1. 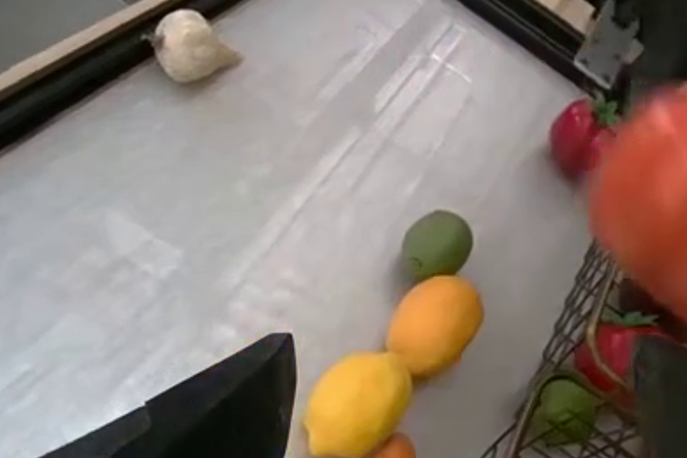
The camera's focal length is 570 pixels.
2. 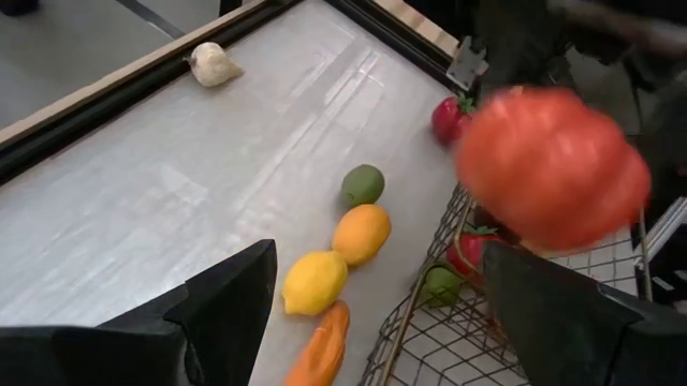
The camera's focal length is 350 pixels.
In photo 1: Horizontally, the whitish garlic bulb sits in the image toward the left.
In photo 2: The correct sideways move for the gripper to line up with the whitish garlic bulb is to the left.
